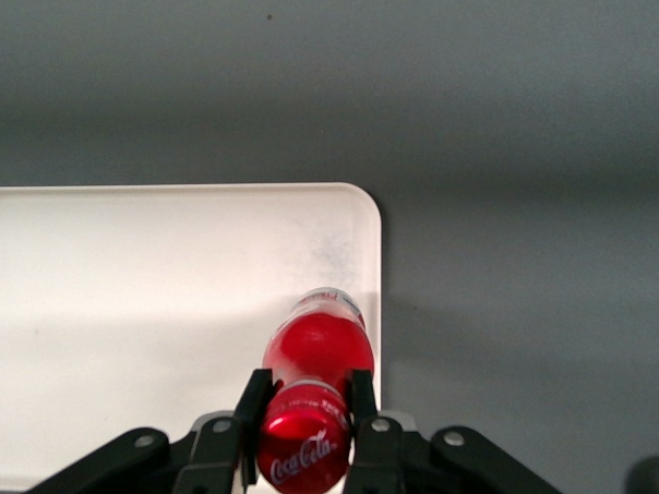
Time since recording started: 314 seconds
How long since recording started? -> It has been 314 seconds since recording started.
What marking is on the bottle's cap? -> The cap has the Coca-Cola logo in white script.
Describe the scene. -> A black gripper holds a red Coca-Cola bottle over a white tray with a rounded corner. The tray rests on a plain grey surface, which fills the rest of the view.
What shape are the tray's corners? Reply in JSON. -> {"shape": "rounded"}
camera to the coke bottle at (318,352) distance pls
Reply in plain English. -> Approximately 15.5 cm.
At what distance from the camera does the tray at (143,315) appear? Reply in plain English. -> Its depth is about 36.9 cm.
